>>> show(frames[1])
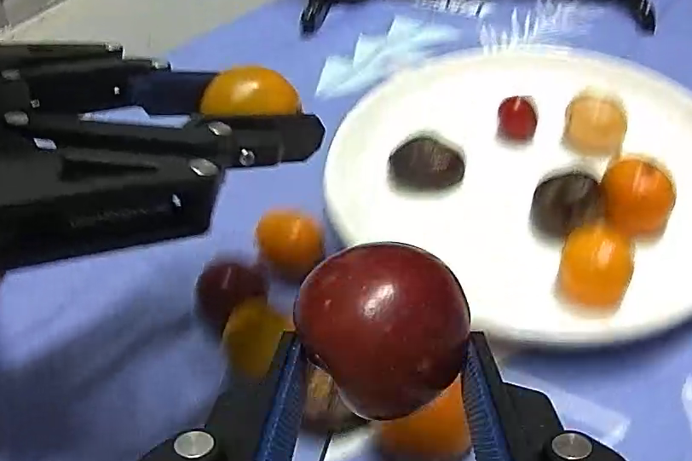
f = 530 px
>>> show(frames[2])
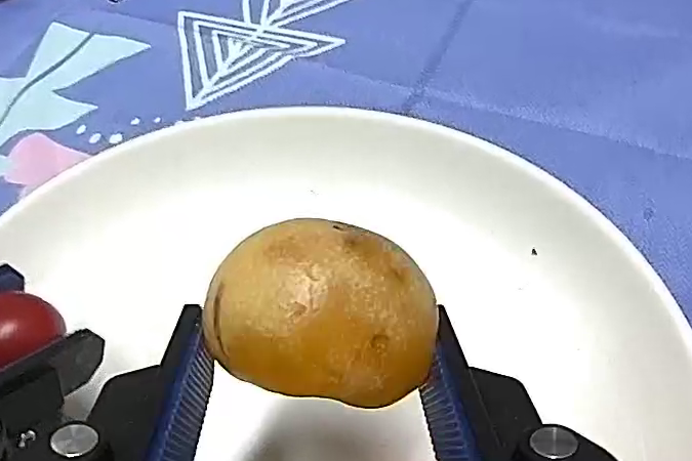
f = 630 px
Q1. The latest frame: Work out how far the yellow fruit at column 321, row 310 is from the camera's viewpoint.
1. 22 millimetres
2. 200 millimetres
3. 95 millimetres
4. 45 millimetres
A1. 3.

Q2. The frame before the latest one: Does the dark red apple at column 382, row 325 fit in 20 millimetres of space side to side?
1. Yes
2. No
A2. 2.

